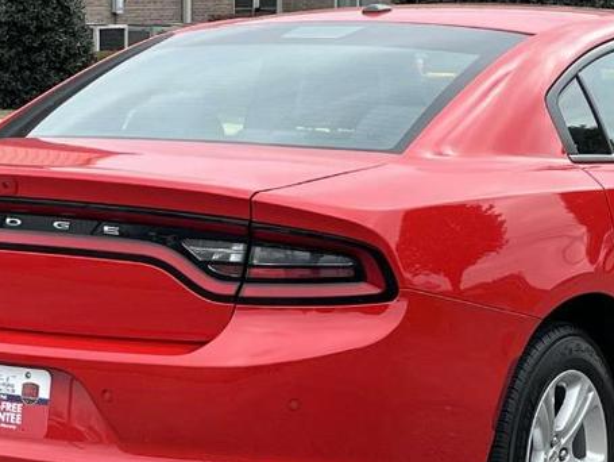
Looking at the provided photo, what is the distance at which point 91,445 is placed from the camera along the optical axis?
3.88 metres

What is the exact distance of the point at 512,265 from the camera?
13.6 ft

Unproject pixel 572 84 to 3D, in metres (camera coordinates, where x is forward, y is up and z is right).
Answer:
(4.87, 0.42, 0.77)

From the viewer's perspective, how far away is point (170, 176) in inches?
153

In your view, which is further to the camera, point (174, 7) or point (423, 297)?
point (174, 7)

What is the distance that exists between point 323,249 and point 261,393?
35 cm

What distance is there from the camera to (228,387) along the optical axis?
3.73 metres

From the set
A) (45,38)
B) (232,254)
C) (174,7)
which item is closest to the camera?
(232,254)

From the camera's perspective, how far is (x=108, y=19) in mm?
34987

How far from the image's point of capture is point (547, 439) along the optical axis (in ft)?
14.4

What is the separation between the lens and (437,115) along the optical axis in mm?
4431

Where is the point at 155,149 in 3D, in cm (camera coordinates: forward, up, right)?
(434, 21, -39)

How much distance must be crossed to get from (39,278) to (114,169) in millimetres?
312

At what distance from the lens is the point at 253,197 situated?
3.77 m

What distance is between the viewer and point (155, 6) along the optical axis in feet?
118

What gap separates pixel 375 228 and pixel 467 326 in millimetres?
368

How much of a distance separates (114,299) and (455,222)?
2.73 feet

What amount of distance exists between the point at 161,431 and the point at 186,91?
1.39 metres

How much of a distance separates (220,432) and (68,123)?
1475 millimetres

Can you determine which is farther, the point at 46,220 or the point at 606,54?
the point at 606,54

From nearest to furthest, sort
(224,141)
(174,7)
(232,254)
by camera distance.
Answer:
(232,254) → (224,141) → (174,7)

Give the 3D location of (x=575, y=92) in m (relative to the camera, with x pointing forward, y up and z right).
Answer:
(4.87, 0.40, 0.78)

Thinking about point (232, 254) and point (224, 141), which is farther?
point (224, 141)
